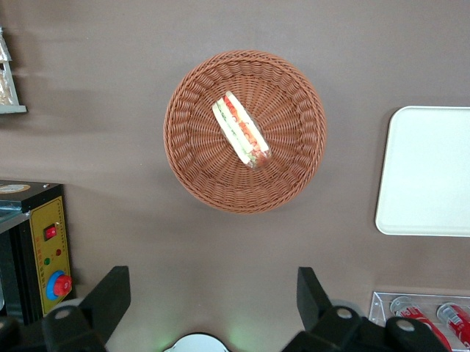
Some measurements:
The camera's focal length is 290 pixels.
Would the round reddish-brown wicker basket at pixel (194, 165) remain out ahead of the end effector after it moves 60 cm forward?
Nope.
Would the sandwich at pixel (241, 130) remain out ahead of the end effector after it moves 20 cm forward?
Yep.
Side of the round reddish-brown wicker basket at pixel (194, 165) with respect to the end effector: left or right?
Left.
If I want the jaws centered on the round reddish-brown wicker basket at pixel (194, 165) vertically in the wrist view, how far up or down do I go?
1.3 cm up.
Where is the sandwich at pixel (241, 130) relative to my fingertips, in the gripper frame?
2.1 cm right / 8.1 cm up / 32.3 cm forward.
